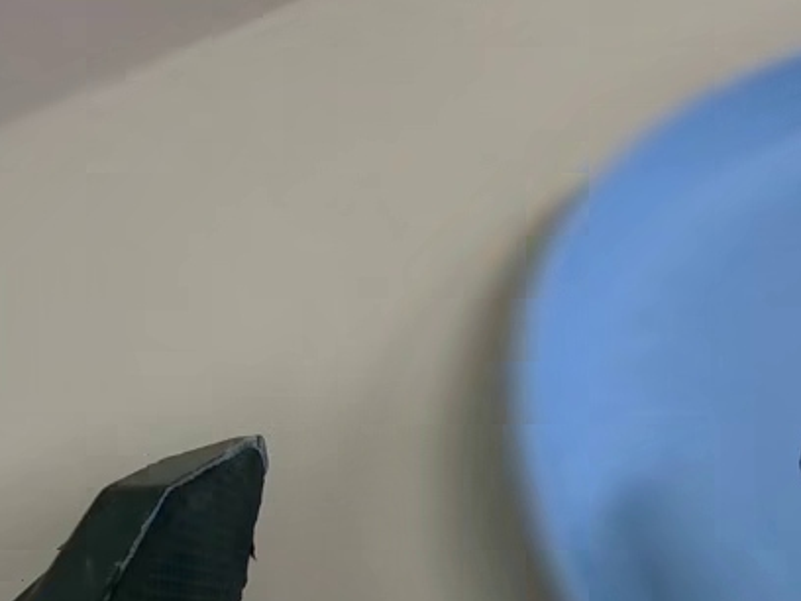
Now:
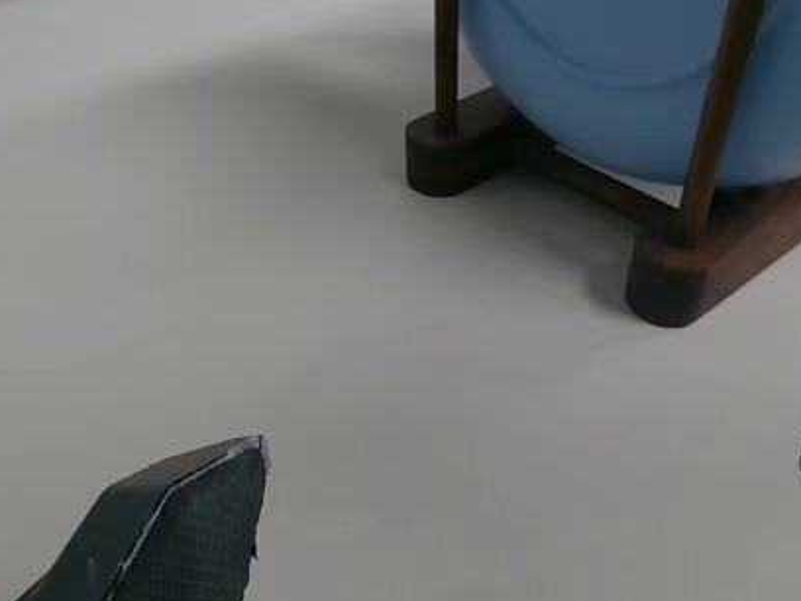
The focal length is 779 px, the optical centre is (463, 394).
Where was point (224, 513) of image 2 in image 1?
on the gripper
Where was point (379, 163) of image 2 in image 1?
out of view
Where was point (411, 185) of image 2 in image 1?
out of view
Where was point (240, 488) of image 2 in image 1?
on the gripper
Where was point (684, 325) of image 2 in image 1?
out of view
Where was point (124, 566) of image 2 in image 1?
on the gripper
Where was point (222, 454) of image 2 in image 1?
on the gripper
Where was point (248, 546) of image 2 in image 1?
on the gripper
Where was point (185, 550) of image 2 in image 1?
on the gripper
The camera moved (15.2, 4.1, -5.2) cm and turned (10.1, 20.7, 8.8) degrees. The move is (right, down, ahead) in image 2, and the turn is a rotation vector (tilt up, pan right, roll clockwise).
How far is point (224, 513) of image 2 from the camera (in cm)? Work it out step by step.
In image 1: it moves with the camera, so can't triangulate
Depth by eye ≈ 8.8 cm
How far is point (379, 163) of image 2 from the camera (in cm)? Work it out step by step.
In image 1: out of view, so can't triangulate
Depth by eye ≈ 27.5 cm
